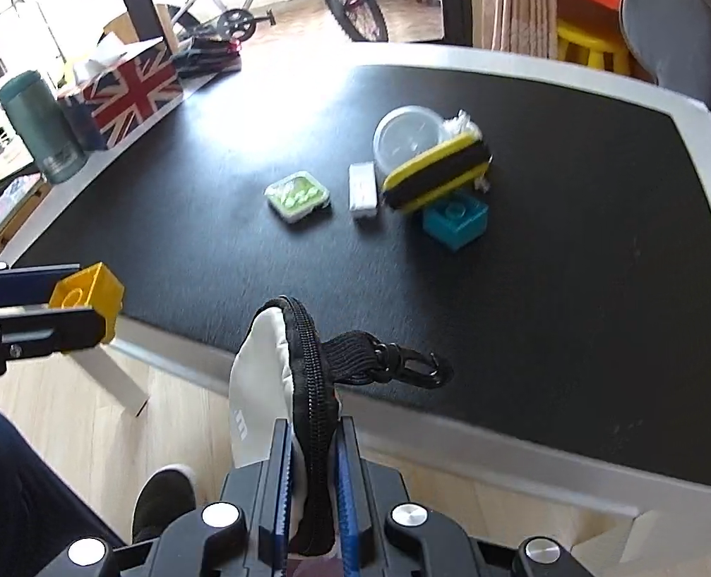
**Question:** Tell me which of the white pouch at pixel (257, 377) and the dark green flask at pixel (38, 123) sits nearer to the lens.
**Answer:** white pouch

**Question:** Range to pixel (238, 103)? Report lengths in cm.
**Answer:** 50.2

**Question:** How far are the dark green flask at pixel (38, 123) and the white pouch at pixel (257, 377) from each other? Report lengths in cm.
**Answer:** 49.5

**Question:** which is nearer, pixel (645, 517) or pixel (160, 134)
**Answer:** pixel (645, 517)

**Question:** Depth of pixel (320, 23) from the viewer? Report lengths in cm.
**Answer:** 167.3

